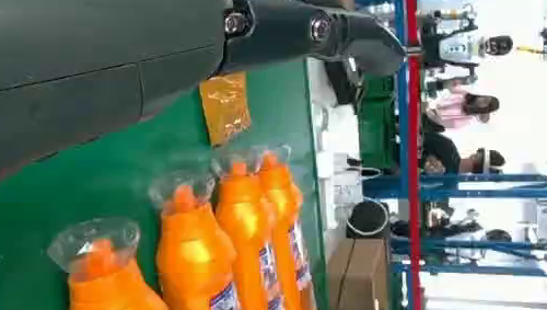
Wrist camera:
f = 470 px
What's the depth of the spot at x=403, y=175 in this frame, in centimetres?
259.2 centimetres
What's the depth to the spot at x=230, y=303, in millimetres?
440 millimetres
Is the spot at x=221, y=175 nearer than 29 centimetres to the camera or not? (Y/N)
N
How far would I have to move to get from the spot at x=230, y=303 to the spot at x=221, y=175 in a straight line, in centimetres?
16.1 centimetres
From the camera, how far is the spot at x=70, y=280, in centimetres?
33.0 centimetres
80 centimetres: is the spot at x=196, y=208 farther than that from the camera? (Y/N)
N
